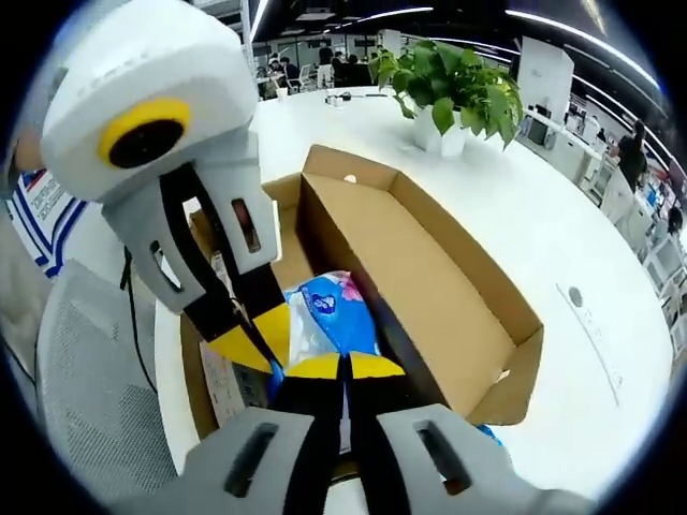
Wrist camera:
Which one is deeper in the image, pixel (526, 317) or pixel (271, 151)?
(A) pixel (526, 317) (B) pixel (271, 151)
B
I'm wondering how far pixel (271, 151) is from pixel (526, 317).
(A) 353 mm (B) 625 mm
B
What is the depth value of pixel (529, 295)?
(A) 232 mm (B) 57 mm (C) 29 mm (D) 115 mm
A
Figure out whether pixel (448, 165) or pixel (352, 321) is nearer the camera.
(A) pixel (352, 321) (B) pixel (448, 165)
A
Find the depth of pixel (418, 246).
(A) 70 mm (B) 449 mm (C) 130 mm (D) 242 mm
D
